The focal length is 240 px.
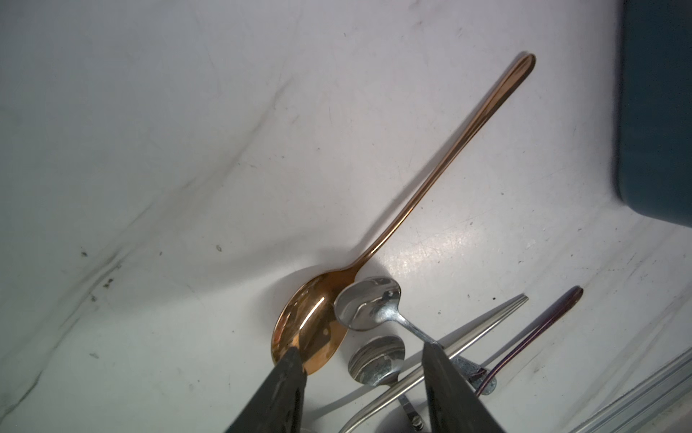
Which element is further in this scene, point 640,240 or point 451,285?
point 640,240

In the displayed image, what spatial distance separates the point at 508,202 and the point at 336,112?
125mm

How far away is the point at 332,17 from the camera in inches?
4.23

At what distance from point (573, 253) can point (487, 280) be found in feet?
0.28

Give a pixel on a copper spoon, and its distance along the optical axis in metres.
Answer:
(449, 158), 0.140 metres

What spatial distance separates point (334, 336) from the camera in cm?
13.4

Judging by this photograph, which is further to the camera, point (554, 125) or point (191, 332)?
point (554, 125)

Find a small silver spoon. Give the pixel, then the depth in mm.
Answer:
(369, 303), 136 mm

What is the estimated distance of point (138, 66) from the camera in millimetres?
93

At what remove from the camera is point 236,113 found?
4.18 inches

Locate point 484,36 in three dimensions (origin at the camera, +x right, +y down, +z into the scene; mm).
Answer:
(67, -90, 129)

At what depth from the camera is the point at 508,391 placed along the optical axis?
0.21m

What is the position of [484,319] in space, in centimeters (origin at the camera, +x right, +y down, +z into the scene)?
(9.5, 7.2, 18.3)

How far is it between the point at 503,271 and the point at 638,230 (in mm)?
146

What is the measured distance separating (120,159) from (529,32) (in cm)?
20.9

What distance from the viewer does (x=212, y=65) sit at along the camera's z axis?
0.10m

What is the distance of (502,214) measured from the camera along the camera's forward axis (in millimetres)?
163

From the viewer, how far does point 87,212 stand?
10.0 cm
